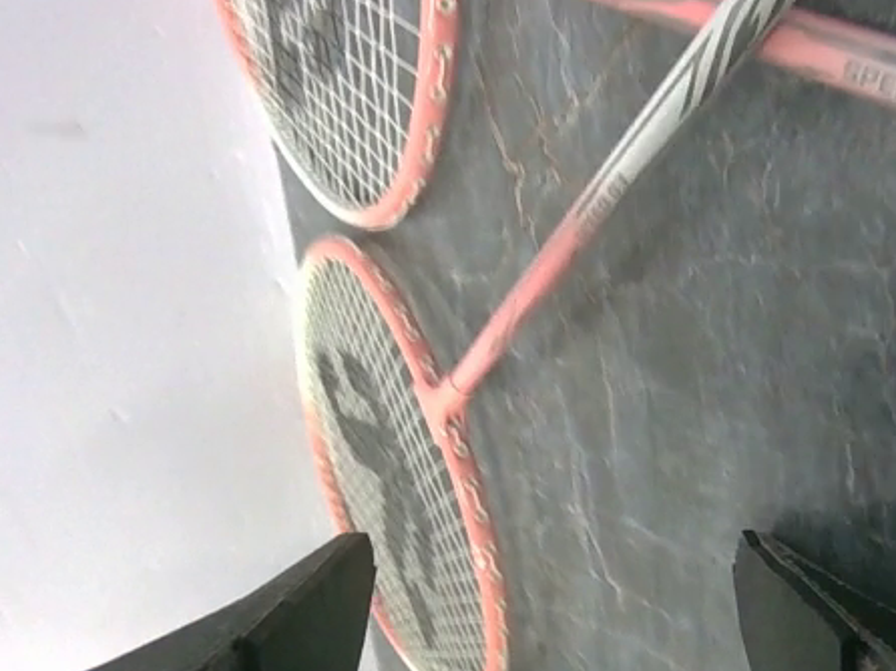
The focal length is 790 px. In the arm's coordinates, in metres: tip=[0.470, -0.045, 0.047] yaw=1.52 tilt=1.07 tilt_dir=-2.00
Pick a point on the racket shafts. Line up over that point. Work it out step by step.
Racket shafts: at (732, 55)
Going straight down, the gripper lands at: (692, 495)
Error right in the picture ~ 0.017 m
Error up in the picture ~ 0.085 m
Picture right, in the arm's axes = (cos(yaw), sin(yaw)) = (cos(1.52), sin(1.52)) = (0.051, 0.999)
Picture up, in the arm's axes = (-sin(yaw), cos(yaw)) = (-0.999, 0.051)
Move = error right * picture right + error up * picture up = 0.017 * (0.051, 0.999) + 0.085 * (-0.999, 0.051) = (-0.084, 0.021) m
Goal = tip + move = (0.470, -0.045) + (-0.084, 0.021) = (0.386, -0.024) m
Distance to move = sqrt((-0.084)**2 + 0.021**2) = 0.087 m
Lined up to begin with (within 0.02 m)? 0.087 >= 0.02, so no
